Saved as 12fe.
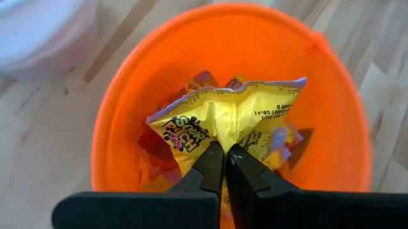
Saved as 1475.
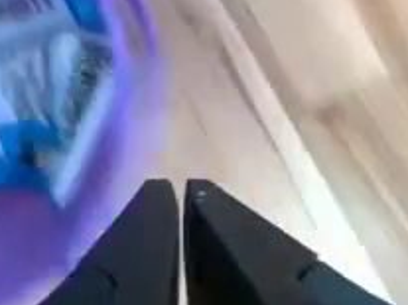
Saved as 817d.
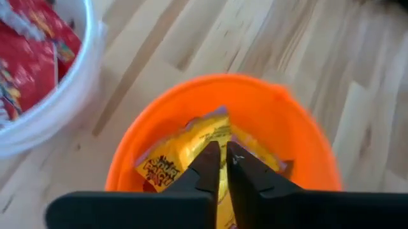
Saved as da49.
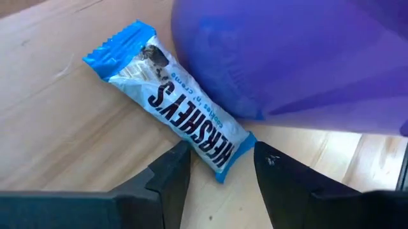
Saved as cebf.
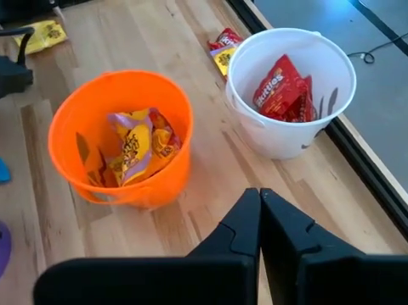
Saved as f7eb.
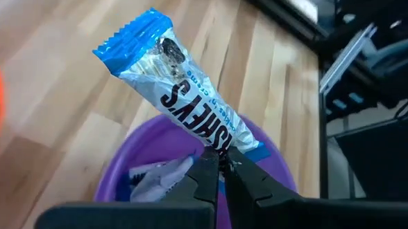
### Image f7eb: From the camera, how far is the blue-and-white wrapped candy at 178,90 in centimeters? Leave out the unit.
9.1

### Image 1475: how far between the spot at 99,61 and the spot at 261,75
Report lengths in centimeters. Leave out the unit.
7.1

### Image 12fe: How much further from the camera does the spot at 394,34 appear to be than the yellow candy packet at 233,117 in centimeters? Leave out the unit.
21.1

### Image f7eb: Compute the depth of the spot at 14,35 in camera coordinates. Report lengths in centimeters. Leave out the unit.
22.5

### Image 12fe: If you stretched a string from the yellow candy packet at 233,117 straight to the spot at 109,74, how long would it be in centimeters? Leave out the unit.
14.4

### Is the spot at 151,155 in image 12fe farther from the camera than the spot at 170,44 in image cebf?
no

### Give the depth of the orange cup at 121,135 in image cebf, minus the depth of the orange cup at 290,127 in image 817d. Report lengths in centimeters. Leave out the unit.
21.5

